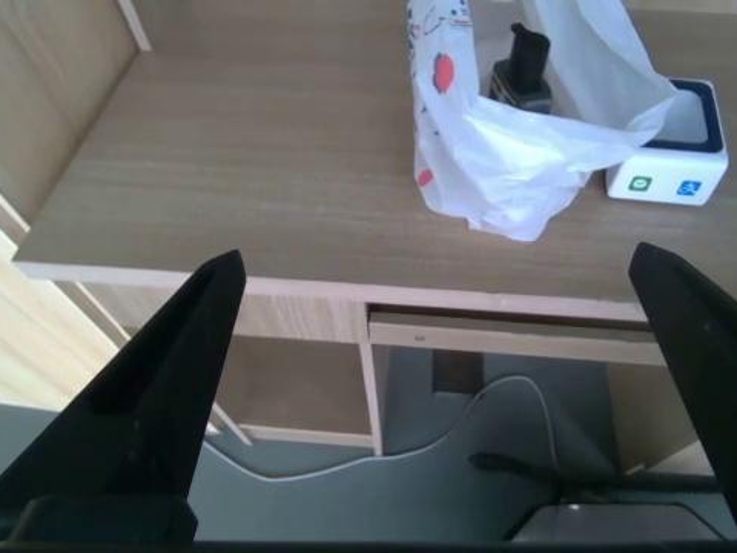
From the camera, how far is the surface at (369, 31)?
About 0.662m.
Find the depth of the surface at (588, 235).
About 0.465m.
Could you work out the distance between the surface at (674, 496) and the surface at (410, 327)?
About 0.830m.
